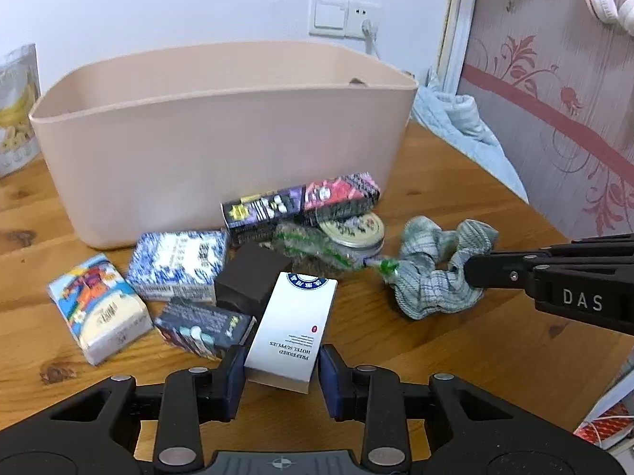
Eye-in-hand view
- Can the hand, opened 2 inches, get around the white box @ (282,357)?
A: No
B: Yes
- B
